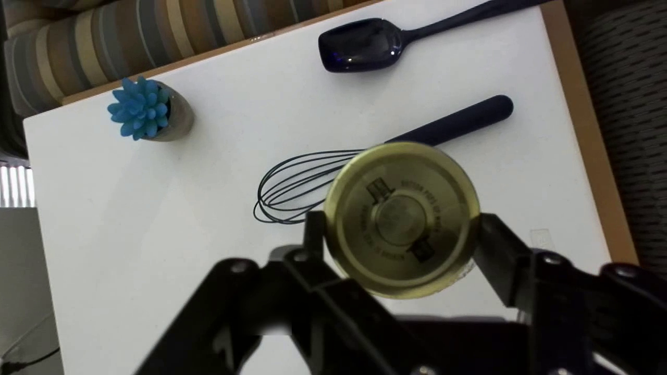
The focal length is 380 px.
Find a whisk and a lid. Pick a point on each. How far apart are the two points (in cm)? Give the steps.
Whisk: at (304, 173), depth ≈ 41.1 cm
Lid: at (402, 204), depth ≈ 15.7 cm
Offset in the image plane ≈ 6.4 cm
Depth offset = 41.1 - 15.7 = 25.4 cm
Total distance = sqrt(offset in the image plane^2 + depth offset^2) = sqrt(6.4^2 + 25.4^2) = 26.2 cm
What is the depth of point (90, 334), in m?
0.457
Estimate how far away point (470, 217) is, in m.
0.156
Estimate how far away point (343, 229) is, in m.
0.159
